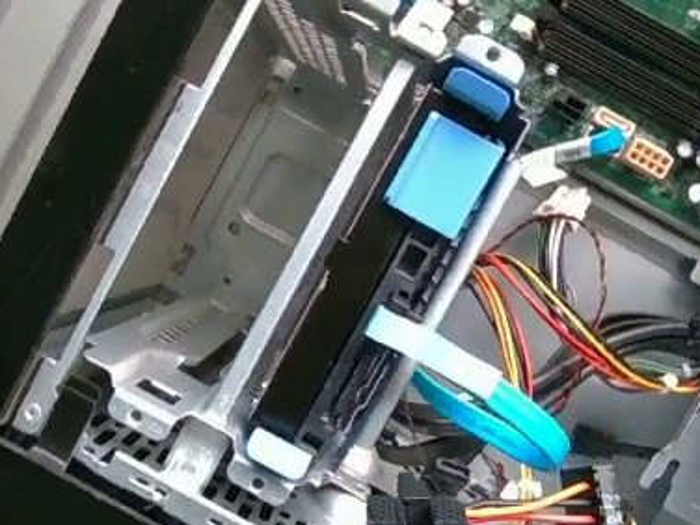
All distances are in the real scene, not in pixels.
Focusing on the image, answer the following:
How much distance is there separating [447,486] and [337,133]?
16.3 cm

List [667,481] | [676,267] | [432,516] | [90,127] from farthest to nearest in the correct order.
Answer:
[676,267] > [667,481] > [90,127] > [432,516]

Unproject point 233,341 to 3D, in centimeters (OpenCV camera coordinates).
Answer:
(-4.6, 3.1, 29.2)

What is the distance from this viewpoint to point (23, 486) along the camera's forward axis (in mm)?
180

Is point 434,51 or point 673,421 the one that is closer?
point 434,51

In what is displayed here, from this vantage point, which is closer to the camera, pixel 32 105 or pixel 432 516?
pixel 432 516

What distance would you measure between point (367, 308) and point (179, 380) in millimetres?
67

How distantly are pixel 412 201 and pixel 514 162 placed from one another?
0.031m

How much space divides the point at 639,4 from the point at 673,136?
2.37 inches

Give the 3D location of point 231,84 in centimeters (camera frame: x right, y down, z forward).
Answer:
(-4.5, -6.9, 28.3)

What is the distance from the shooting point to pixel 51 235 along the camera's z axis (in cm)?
17.5

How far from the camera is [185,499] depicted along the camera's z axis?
7.25 inches

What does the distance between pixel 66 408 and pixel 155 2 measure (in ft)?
0.330

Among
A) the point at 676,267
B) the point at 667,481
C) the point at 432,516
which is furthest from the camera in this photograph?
the point at 676,267

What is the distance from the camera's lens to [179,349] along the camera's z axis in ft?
0.795

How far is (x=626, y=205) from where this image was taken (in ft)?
1.099

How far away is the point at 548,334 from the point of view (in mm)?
338

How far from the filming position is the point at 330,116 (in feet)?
1.118

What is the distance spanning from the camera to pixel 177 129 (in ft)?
0.589

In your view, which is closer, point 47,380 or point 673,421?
point 47,380

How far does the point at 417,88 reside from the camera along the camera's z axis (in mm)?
192

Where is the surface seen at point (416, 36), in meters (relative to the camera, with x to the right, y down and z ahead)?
(0.017, -0.057, 0.185)

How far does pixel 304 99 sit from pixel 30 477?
0.213 metres
